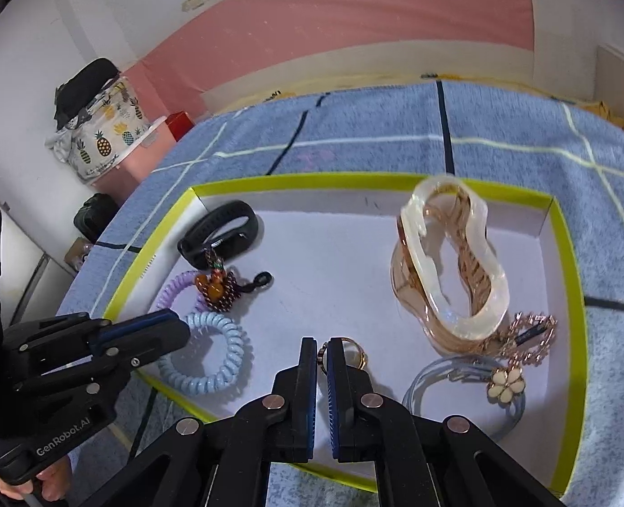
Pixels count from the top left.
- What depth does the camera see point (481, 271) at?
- 9.9 cm
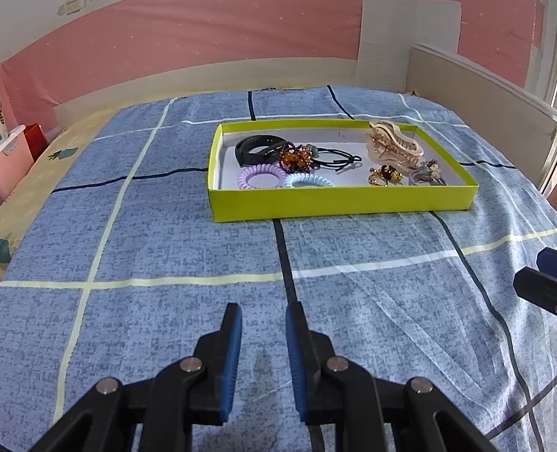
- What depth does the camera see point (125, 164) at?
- 32.2 cm
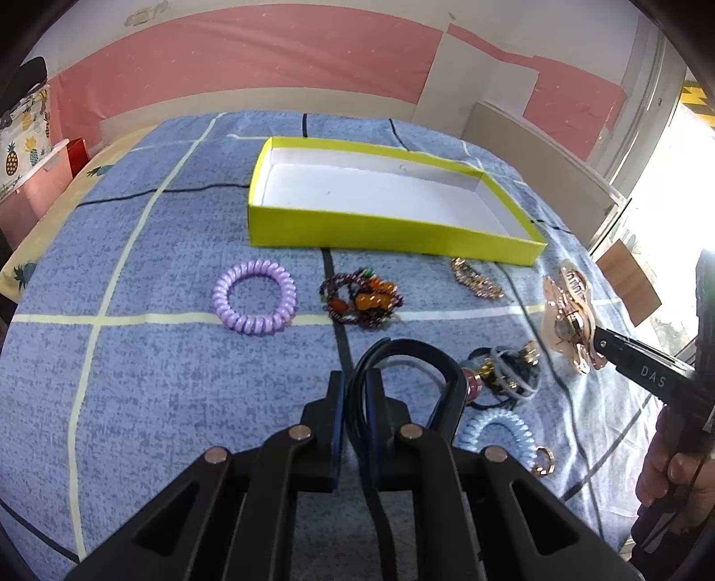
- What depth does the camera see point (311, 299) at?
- 16.6 cm
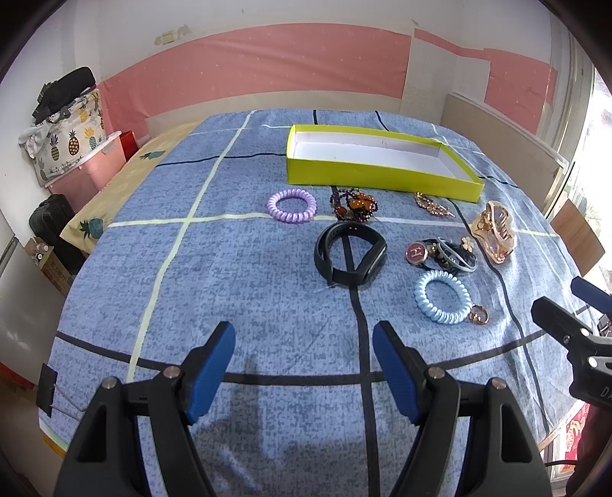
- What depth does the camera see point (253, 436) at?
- 10.5 cm
